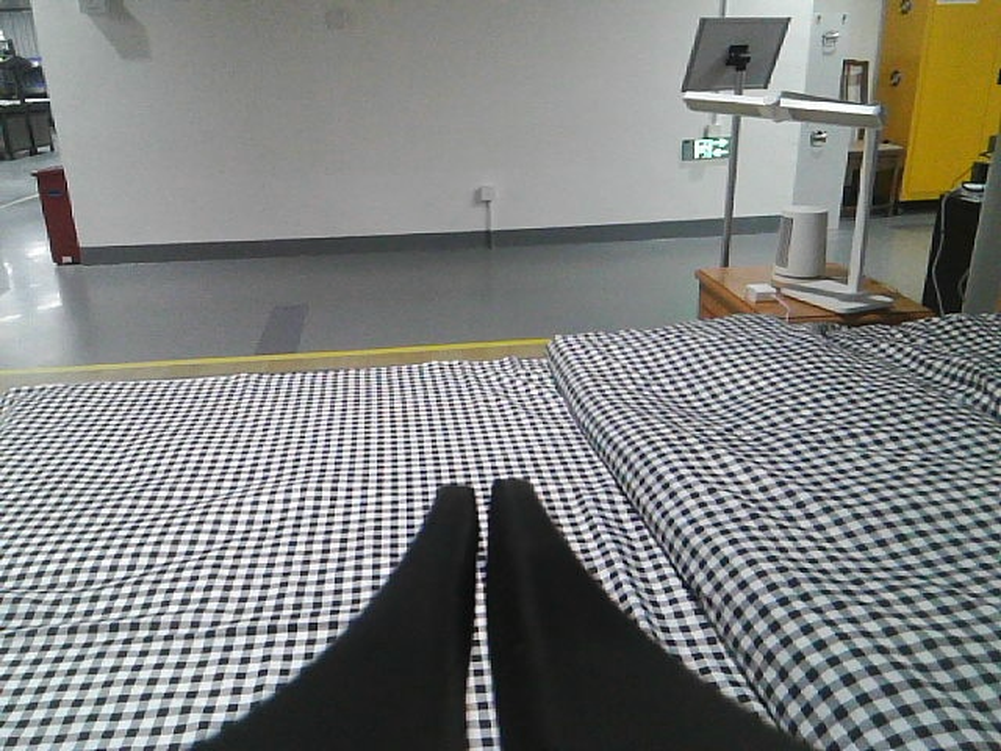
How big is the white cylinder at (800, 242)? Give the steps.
Actual size ≈ 18.1 cm
Edges: (799, 278), (803, 206)
Apparent size = √((803 - 799)² + (278 - 206)²) = 72 px
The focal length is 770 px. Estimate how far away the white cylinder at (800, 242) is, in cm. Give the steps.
Depth = focal length · actual size / apparent size = 770 · 18.1 / 72 = 193.6 cm
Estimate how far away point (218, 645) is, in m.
0.786
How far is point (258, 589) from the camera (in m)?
0.871
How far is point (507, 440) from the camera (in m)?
1.203
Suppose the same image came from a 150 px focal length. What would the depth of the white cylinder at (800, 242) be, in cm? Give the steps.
Depth = focal length · actual size / apparent size = 150 · 18.1 / 72 = 37.7 cm
